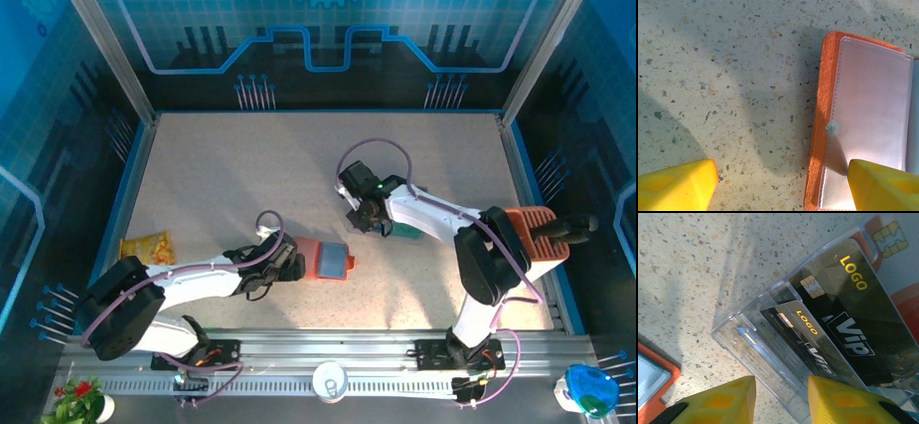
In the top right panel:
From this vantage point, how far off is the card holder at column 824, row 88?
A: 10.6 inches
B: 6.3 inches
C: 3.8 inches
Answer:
C
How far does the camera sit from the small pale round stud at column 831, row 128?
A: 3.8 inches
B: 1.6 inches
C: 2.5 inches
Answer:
A
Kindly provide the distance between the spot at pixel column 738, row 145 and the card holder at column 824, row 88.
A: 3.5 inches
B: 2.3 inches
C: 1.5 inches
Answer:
B
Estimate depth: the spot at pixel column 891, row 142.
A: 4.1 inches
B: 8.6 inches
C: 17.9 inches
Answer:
A
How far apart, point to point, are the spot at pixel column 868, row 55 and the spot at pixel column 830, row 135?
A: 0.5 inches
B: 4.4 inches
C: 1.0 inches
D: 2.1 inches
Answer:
D
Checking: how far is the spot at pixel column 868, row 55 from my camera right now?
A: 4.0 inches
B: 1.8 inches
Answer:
A
